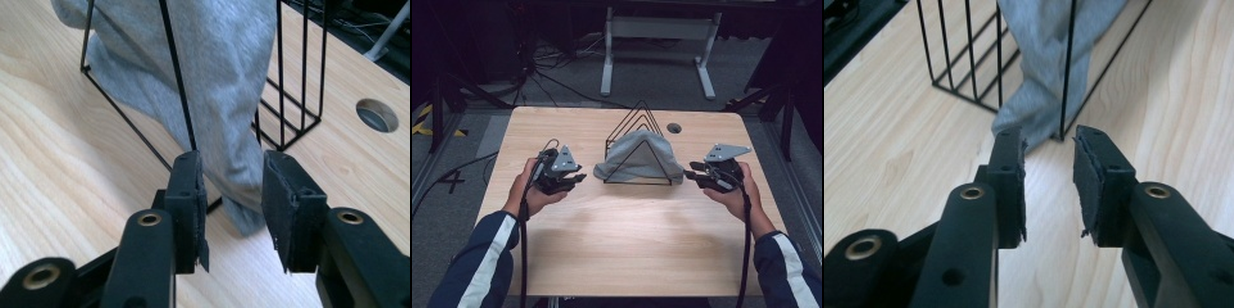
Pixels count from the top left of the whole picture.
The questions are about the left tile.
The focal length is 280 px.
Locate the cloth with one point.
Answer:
[226,76]

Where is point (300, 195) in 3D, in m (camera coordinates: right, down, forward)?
(0.025, 0.011, 0.072)

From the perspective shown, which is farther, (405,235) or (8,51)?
(8,51)

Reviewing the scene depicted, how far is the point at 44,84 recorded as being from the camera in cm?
26.6

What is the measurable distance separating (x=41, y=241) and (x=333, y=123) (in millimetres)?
284

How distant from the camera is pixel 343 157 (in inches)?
10.66

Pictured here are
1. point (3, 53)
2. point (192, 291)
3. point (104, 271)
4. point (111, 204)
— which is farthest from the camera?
point (3, 53)

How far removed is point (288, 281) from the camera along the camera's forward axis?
199mm

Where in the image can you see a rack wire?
(177, 76)

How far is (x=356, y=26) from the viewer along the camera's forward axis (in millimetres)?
1622

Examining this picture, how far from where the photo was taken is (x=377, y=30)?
1617mm

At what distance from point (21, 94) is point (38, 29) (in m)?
0.099

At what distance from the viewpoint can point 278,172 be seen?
0.086m

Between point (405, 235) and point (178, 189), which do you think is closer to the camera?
point (178, 189)

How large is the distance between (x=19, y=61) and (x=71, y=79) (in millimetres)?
56

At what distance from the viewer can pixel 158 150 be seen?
24.3 centimetres

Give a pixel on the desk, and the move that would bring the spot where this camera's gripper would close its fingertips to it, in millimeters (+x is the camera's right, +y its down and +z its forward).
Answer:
(14, 160), offset (-160, -1, 108)

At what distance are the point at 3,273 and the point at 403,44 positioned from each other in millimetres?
2073

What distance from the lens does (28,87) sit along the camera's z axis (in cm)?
26.1

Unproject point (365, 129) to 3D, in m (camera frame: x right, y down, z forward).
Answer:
(0.173, -0.027, 0.296)
